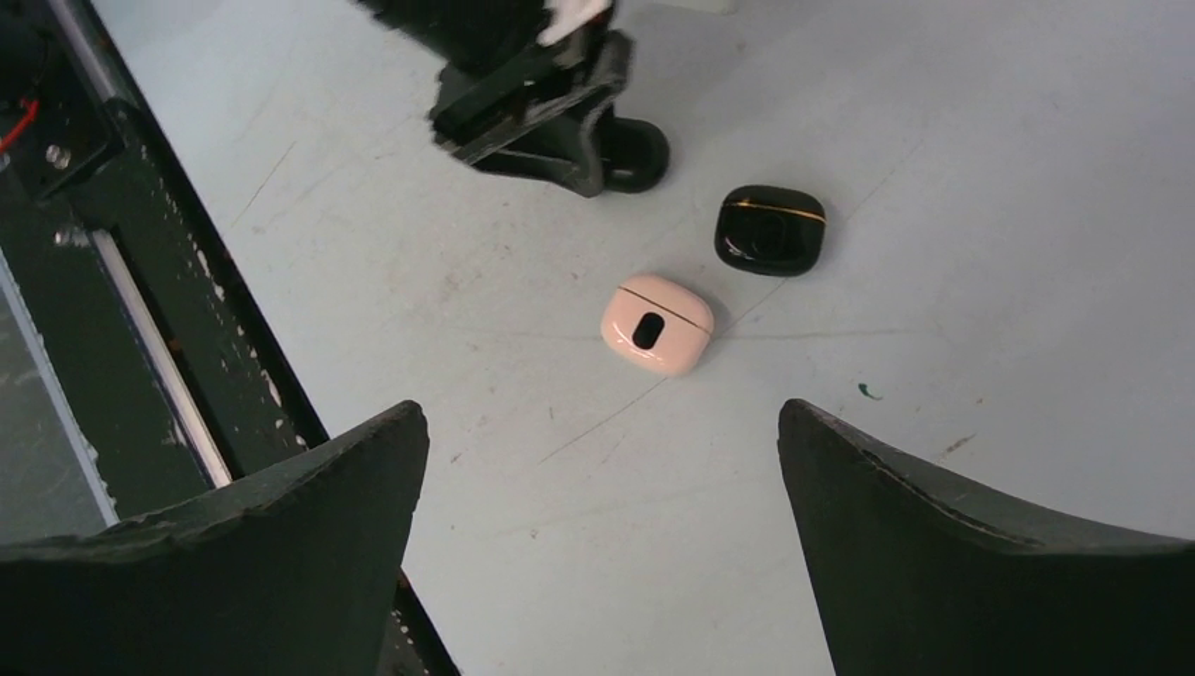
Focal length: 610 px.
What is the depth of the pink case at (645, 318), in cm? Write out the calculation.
Physical span ≈ 5.2 cm
Opposite edges: (612, 302), (705, 349)
Apparent span = √((705 - 612)² + (349 - 302)²) = 104 px
Depth = focal length × physical span / apparent span = 610 × 5.2 / 104 = 30.5 cm
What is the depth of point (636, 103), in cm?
34.7
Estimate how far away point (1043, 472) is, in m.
0.28
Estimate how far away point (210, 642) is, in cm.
6.9
